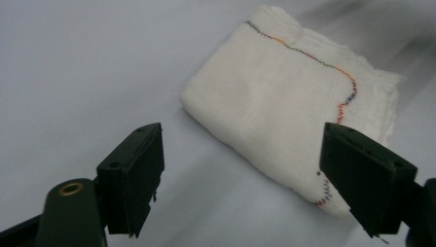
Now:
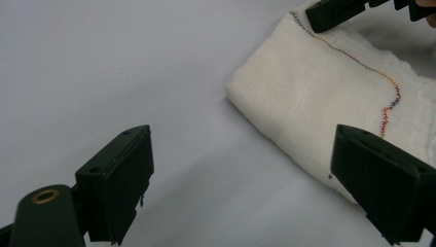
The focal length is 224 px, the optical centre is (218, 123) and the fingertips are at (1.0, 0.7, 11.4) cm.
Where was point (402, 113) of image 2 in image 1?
[357, 108]
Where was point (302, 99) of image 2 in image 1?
[257, 103]
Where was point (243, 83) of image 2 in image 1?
[196, 92]
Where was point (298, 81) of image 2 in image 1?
[253, 85]
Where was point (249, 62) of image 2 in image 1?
[204, 69]
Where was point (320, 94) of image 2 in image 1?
[275, 96]
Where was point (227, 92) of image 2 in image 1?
[182, 101]
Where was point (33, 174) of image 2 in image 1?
out of view
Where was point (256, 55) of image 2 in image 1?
[211, 61]
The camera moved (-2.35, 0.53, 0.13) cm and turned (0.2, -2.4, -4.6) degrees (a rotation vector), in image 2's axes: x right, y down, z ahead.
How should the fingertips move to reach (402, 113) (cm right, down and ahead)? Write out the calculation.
Same point in image 1: (357, 108)
Lens distortion: small
Corrected for the turn = (357, 108) rotated by (-0.2, 2.4, 4.6) degrees = (371, 120)
Parallax in x = 371 - 402 = -31 px
Pixels from centre = 371 - 218 = 153 px
Depth = (focal length * move right - pixels from centre * move ahead) / parallax = (224 * (-2.35) - 153 * 0.13) / (-31) = (-526.4 - 19.89) / (-31) = -546.29 / (-31) = 17.6 cm
Right of the camera ~ 14.7 cm
Down from the camera ~ -0.8 cm
Offset = (right, down, depth) - fingertips = (14.7, -0.8, 17.6) - (1.0, 0.7, 11.4) = (13.7, -1.5, 6.2) cm
Between the fingers? no
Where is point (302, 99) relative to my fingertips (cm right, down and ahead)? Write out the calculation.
Same point in image 1: (257, 103)
Lens distortion: small
Corrected for the turn = (257, 103) rotated by (-0.2, 2.4, 4.6) degrees = (268, 107)
Parallax in x = 268 - 302 = -34 px
Pixels from centre = 268 - 218 = 50 px
Depth = (focal length * move right - pixels from centre * move ahead) / parallax = (224 * (-2.35) - 50 * 0.13) / (-34) = (-526.4 - 6.5) / (-34) = -532.9 / (-34) = 15.7 cm
Right of the camera = (x - centre x) * depth / focal length = (302 - 218) * 15.7 / 224 = 5.9 cm
Down from the camera = (y - centre y) * depth / focal length = (99 - 123) * 15.7 / 224 = -1.7 cm
Offset = (right, down, depth) - fingertips = (5.9, -1.7, 15.7) - (1.0, 0.7, 11.4) = (4.9, -2.4, 4.3) cm
Between the fingers? no
